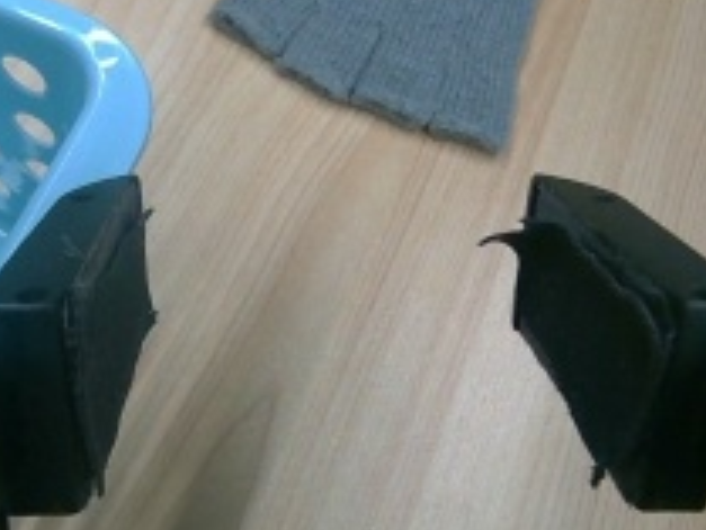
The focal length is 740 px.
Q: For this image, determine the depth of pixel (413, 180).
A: about 21.4 centimetres
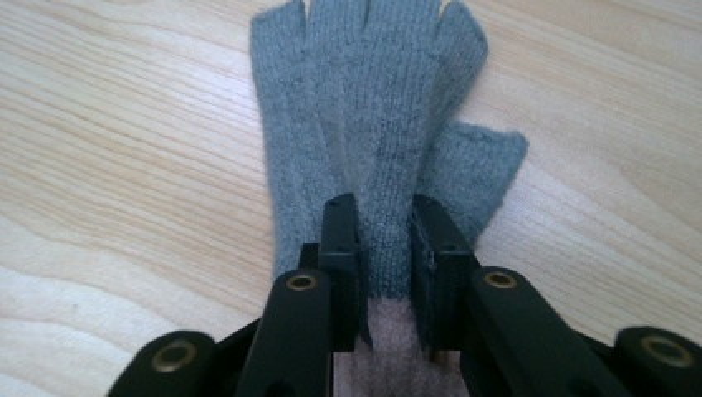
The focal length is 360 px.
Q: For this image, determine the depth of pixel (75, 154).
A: about 13.3 centimetres
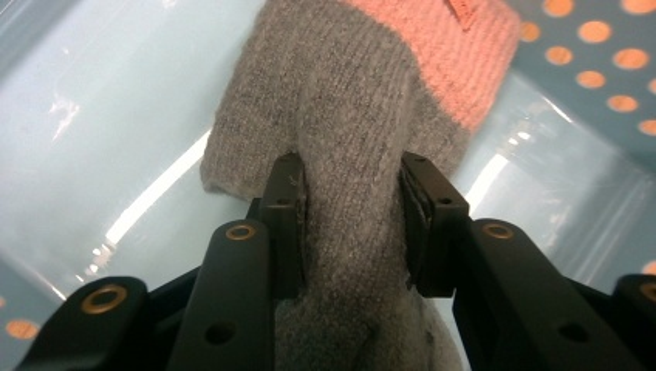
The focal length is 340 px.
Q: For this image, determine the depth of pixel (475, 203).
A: about 14.4 centimetres
